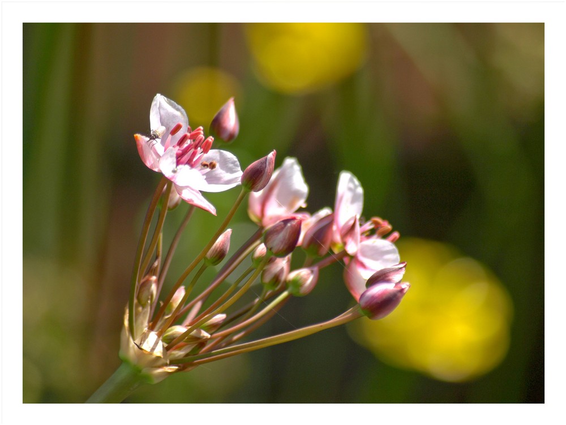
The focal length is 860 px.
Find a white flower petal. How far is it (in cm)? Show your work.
Pixel: (280, 193)
Edge pixels: (252, 219), (300, 168)
Span in the image = sqrt((300 - 252)^2 + (219 - 168)^2) = 70 px
Real span: about 1.8 cm
Depth = focal length * real span / span in the image = 860 * 1.8 / 70 = 22.1 cm
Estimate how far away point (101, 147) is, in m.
0.296
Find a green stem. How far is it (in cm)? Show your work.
Pixel: (119, 385)
Edge pixels: (86, 402), (140, 372)
Span in the image = sqrt((140 - 86)^2 + (402 - 372)^2) = 62 px
Real span: about 1.4 cm
Depth = focal length * real span / span in the image = 860 * 1.4 / 62 = 19.4 cm
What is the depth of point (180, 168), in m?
0.190
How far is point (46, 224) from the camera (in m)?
0.280
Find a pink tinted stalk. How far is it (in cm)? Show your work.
Pixel: (140, 252)
Edge pixels: (130, 334), (163, 176)
Span in the image = sqrt((163 - 130)^2 + (334 - 176)^2) = 161 px
Real span: about 3.5 cm
Depth = focal length * real span / span in the image = 860 * 3.5 / 161 = 18.7 cm
